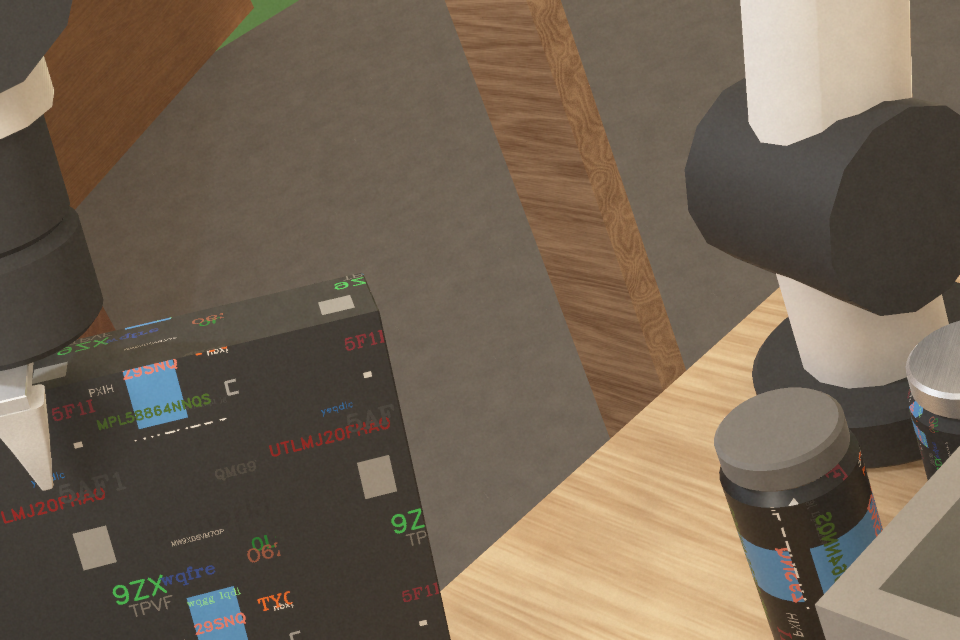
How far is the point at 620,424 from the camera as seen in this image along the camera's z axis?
2329 millimetres

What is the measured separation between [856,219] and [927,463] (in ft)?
0.401

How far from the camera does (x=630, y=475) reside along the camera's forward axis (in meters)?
0.915

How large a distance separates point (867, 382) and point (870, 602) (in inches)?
16.22

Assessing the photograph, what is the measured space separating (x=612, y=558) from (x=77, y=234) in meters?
0.373

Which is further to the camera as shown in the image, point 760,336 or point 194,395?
point 760,336

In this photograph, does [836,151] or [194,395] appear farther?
[836,151]

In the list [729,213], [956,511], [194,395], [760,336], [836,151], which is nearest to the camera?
[956,511]

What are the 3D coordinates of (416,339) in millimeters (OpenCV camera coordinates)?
(-127, 39, 3151)

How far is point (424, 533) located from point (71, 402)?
16.0 cm

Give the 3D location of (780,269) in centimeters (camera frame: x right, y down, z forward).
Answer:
(15.7, -2.6, 82.1)

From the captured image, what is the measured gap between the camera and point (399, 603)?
69.1cm

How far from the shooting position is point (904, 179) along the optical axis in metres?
0.775

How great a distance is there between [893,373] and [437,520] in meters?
1.813

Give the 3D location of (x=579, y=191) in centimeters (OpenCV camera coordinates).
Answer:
(13.0, -16.8, 206.1)

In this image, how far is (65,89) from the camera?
14.841 ft

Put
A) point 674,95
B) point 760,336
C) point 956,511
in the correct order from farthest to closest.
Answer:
point 674,95
point 760,336
point 956,511

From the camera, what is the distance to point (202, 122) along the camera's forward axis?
4741 mm

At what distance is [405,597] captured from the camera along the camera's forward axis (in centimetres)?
69.0

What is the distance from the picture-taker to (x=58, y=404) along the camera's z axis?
2.076 ft

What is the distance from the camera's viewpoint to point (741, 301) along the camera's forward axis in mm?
2853

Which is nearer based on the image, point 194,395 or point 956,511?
point 956,511

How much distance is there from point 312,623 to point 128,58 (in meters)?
4.375
